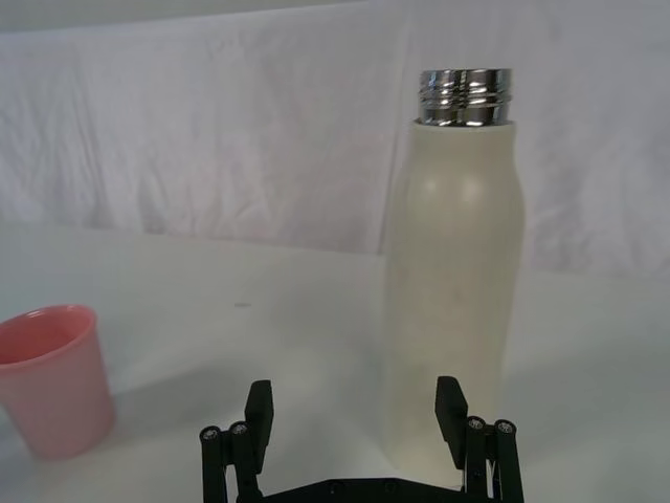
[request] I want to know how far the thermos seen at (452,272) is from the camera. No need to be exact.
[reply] 0.19 metres from the camera.
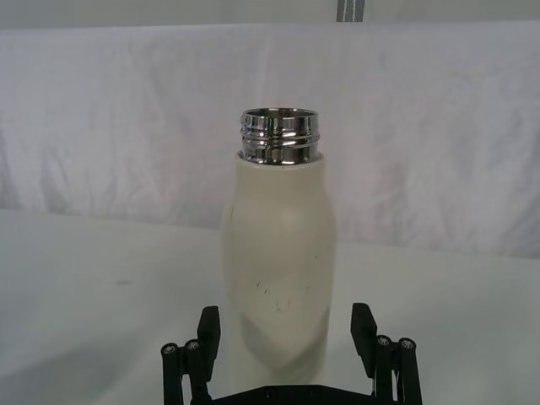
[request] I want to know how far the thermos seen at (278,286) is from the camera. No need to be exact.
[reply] 0.17 metres from the camera.
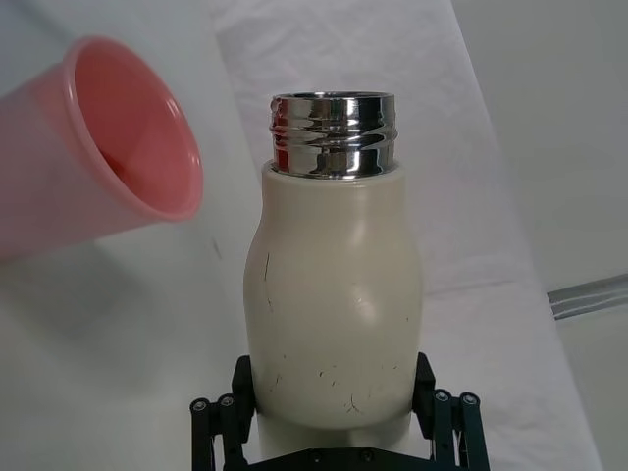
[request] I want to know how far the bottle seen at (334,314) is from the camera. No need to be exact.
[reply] 0.13 metres from the camera.
